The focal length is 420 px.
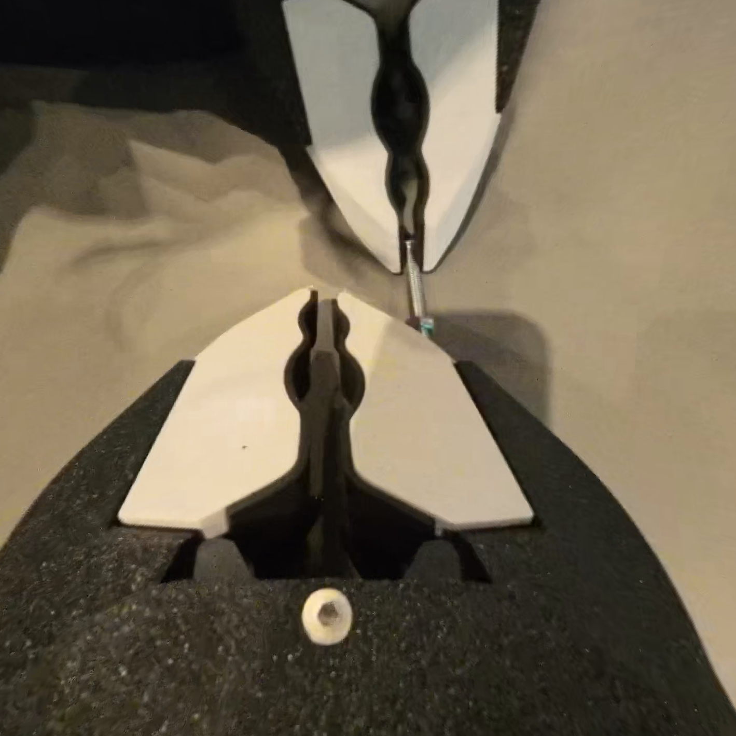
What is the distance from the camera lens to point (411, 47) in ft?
0.40

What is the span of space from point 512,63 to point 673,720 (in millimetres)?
150

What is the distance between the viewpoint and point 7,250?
0.543 ft

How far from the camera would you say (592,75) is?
7.68 inches

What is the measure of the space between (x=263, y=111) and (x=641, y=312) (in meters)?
0.18

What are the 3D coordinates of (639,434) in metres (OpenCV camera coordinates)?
(0.088, 0.020, 0.150)

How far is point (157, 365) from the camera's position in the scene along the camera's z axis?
0.15m

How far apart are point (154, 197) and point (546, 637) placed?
7.91 inches

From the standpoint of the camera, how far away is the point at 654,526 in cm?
14.3

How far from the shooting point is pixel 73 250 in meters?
0.17

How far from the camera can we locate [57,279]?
0.16 meters

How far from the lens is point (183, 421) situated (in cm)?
7.7

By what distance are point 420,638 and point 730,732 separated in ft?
0.11

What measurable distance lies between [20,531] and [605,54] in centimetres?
27.9

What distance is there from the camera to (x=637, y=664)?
5.5 centimetres

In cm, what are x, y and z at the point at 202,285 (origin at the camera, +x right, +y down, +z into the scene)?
(-6.9, -3.5, 16.3)

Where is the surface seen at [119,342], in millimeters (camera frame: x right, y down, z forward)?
(-99, -11, 156)
